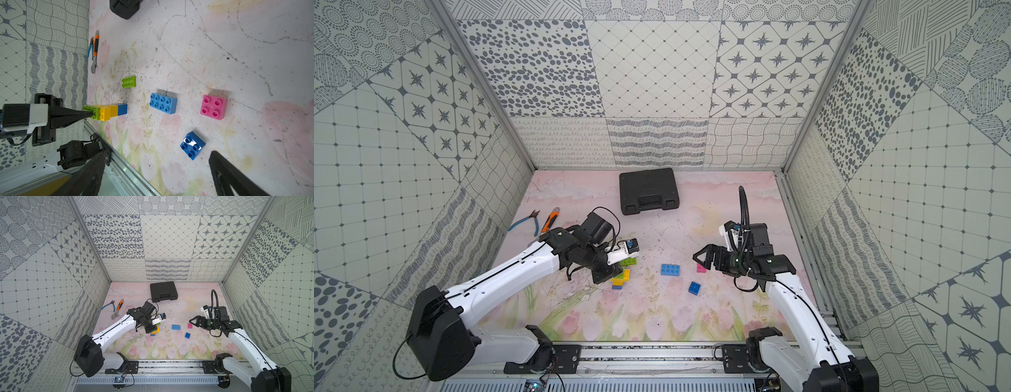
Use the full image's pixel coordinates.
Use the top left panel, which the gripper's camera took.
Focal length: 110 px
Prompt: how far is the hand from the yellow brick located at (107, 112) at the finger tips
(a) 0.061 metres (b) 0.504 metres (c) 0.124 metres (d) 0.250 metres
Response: (d)

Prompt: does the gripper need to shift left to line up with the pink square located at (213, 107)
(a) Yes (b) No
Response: (b)

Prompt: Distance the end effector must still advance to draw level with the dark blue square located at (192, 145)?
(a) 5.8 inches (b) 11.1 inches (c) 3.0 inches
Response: (c)

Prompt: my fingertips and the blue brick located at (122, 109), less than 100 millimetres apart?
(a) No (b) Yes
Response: (a)

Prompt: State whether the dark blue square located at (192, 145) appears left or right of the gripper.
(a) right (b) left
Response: (a)

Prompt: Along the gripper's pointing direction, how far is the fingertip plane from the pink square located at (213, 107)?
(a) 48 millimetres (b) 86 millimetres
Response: (b)

